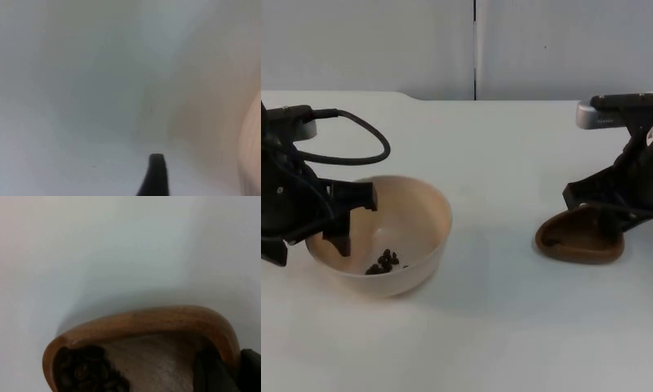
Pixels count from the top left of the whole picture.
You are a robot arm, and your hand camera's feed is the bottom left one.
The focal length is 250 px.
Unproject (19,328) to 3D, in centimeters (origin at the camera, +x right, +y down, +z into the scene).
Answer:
(-6.3, 1.6, 14.2)

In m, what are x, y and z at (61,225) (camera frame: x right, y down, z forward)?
(-0.038, -0.042, 0.138)

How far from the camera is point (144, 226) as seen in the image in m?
0.133

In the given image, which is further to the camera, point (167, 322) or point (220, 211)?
point (220, 211)

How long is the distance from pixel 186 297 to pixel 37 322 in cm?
8.4

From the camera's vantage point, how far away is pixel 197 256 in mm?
130

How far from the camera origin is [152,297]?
13.4 cm

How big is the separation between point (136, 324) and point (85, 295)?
4.1 centimetres

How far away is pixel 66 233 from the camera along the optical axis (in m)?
0.137

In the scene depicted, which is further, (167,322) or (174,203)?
(174,203)

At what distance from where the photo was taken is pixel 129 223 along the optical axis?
134 mm

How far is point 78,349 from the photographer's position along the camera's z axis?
122 millimetres

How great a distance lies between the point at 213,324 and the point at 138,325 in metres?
0.032

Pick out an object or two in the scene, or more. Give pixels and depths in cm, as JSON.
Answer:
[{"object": "cup", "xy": [163, 323], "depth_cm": 10.7}]

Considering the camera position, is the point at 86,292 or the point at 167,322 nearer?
the point at 167,322

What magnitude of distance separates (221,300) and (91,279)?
0.229 ft

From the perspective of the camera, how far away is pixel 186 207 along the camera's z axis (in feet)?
0.428

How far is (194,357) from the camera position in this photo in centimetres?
11.9
